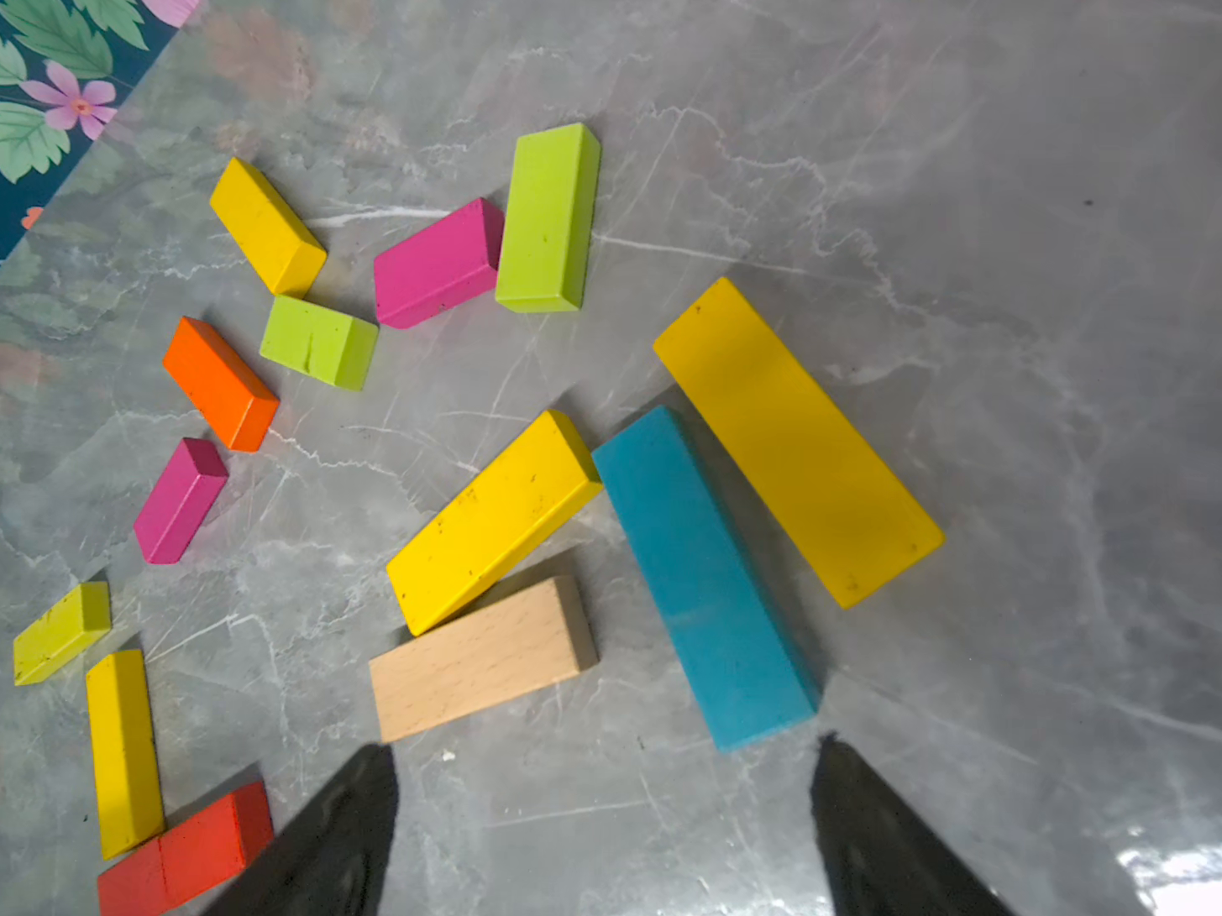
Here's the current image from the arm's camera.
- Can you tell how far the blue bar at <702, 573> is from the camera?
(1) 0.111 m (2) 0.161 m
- 2
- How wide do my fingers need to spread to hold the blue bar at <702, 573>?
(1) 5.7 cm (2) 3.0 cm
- 2
